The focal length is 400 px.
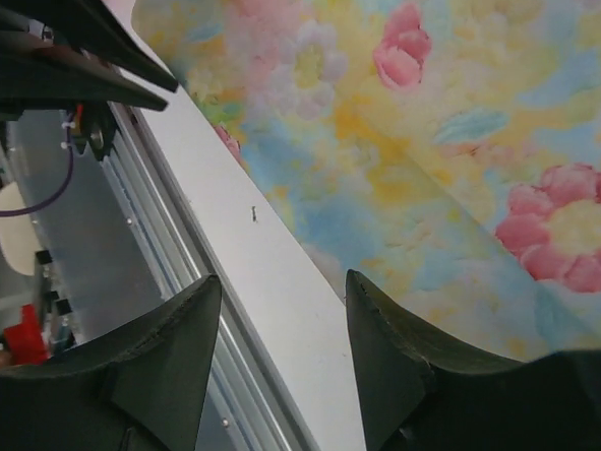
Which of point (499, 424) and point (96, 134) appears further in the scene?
point (96, 134)

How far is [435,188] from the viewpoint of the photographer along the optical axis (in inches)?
7.18

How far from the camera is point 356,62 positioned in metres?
0.198

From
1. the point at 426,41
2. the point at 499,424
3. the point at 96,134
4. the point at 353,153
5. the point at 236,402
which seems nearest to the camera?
the point at 499,424

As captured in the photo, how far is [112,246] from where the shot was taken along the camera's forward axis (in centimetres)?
51.7

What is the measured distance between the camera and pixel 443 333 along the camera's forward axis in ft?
0.293

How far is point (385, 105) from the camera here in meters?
0.191

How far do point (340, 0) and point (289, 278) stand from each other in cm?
16.8

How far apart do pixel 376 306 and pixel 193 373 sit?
0.051 meters

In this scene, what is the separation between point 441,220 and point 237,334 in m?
0.219

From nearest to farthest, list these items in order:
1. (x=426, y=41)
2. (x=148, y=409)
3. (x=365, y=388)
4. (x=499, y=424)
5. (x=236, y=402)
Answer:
1. (x=499, y=424)
2. (x=148, y=409)
3. (x=365, y=388)
4. (x=426, y=41)
5. (x=236, y=402)

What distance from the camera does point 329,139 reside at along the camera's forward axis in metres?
0.220

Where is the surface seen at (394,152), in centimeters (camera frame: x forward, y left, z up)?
(19.4, -4.5, 3.5)

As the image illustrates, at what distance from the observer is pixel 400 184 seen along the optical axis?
19.5cm

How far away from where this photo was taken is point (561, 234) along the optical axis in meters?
0.150

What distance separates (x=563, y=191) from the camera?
0.147 meters

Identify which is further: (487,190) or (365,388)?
(487,190)

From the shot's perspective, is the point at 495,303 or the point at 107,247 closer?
the point at 495,303

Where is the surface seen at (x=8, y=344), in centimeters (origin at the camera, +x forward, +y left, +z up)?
(98.0, 72.7, -29.8)

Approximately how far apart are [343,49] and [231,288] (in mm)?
207

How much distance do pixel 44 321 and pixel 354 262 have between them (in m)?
0.881

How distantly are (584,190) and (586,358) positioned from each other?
13.5 centimetres

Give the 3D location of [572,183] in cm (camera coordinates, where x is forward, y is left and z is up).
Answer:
(14.4, -9.8, 1.5)
